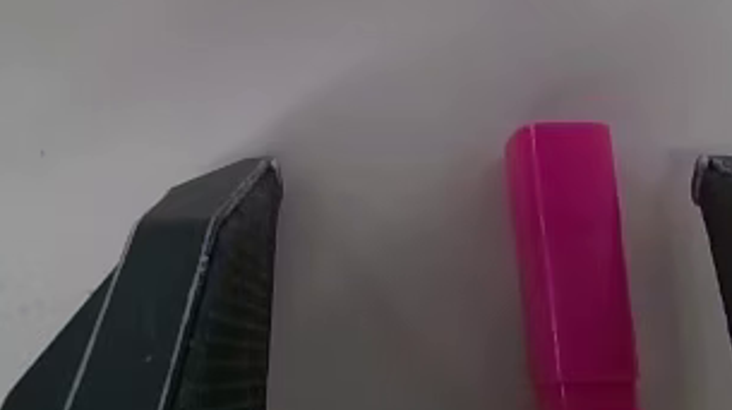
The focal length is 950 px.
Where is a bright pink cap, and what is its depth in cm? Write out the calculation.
Location: (579, 320)
Edges: (522, 289), (625, 277)
Size in pixels = √((625 − 522)² + (289 − 277)²) = 104 px
Physical size ≈ 1.1 cm
Distance from the camera = focal length × physical size / size in pixels = 950 × 1.1 / 104 = 10.0 cm
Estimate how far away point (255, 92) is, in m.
0.112
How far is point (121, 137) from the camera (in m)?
0.110
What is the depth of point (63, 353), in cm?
6.6
